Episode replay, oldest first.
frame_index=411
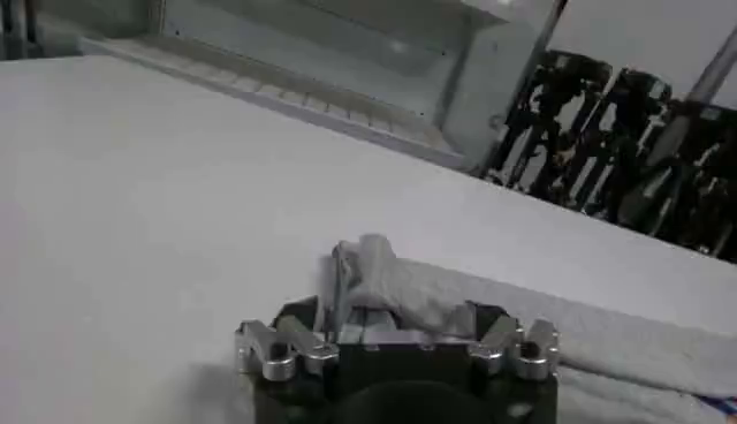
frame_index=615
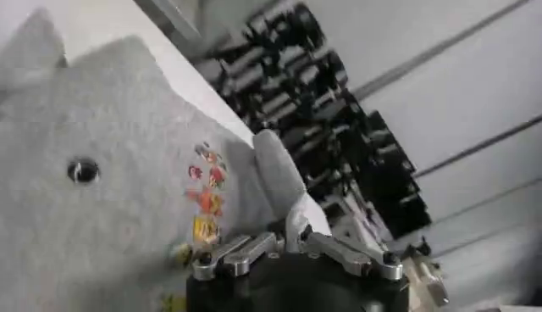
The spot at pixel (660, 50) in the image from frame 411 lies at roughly 1488 millimetres from the camera.
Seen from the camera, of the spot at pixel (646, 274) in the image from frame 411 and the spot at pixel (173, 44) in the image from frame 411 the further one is the spot at pixel (173, 44) in the image from frame 411.
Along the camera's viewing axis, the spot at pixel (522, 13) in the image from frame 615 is 1669 millimetres out.
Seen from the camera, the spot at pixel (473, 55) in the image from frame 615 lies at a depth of 1821 millimetres.
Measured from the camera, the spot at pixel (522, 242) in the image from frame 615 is 3327 millimetres away.
